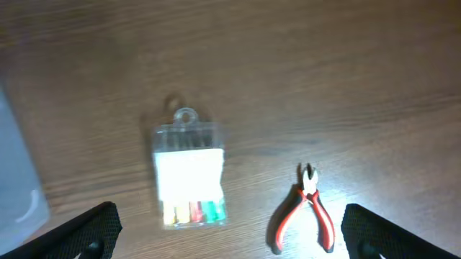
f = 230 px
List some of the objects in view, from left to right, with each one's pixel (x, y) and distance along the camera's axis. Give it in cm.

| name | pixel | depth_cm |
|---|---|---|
| light blue plastic container | [24, 206] | 24.6 |
| clear plastic case | [188, 153] | 23.0 |
| red pliers | [306, 190] | 27.5 |

